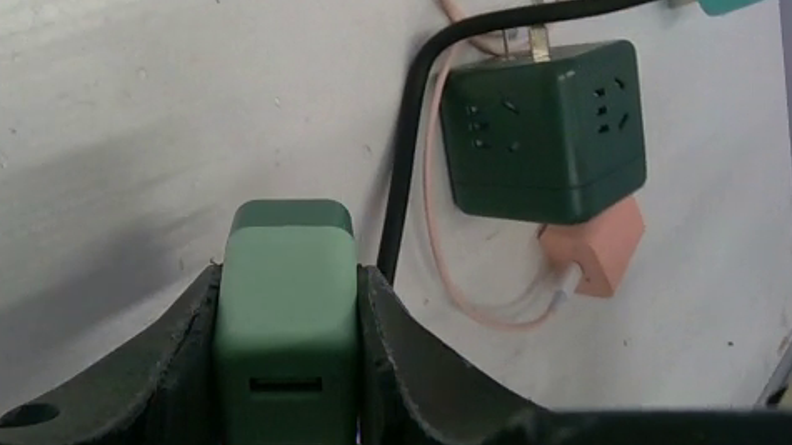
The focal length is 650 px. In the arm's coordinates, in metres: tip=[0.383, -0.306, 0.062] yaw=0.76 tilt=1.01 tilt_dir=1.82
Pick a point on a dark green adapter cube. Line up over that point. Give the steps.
Dark green adapter cube: pixel (542, 137)
Where the gripper would land: (194, 251)
Error right in the image ≈ 0.105 m
Error up in the image ≈ 0.034 m
Image right, in the arm's axes = (cos(yaw), sin(yaw)) = (cos(0.76), sin(0.76)) = (0.725, 0.689)
Image up, in the arm's axes = (-sin(yaw), cos(yaw)) = (-0.689, 0.725)
Move = error right × image right + error up × image up = 0.105 × (0.725, 0.689) + 0.034 × (-0.689, 0.725) = (0.053, 0.097) m
Target = tip + move = (0.383, -0.306) + (0.053, 0.097) = (0.436, -0.209) m
Distance to move = √(0.053² + 0.097²) = 0.111 m
Lined up to begin with (within 0.02 m)? 0.111 ≥ 0.02, so no
